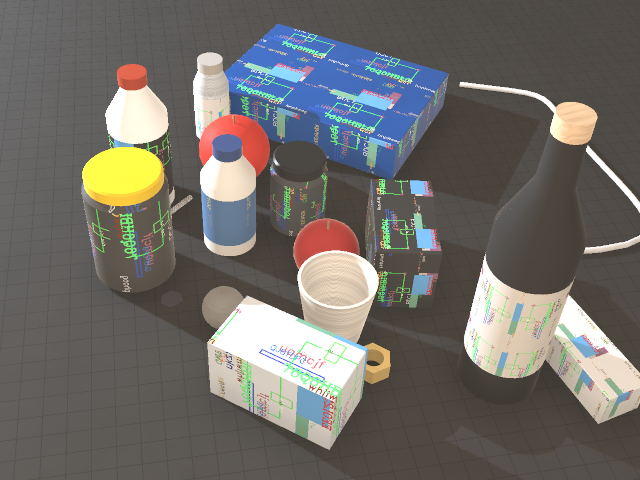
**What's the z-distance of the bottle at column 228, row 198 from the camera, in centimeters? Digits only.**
85.9

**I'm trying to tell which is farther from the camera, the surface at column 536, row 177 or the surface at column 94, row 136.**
surface at column 94, row 136

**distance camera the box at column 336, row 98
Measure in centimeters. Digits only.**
105.4

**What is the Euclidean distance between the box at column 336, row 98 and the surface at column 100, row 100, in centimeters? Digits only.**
31.7

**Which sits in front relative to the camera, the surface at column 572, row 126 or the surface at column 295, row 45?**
surface at column 572, row 126

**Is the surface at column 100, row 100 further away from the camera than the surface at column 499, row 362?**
yep

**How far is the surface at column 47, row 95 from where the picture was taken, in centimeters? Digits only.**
111.9

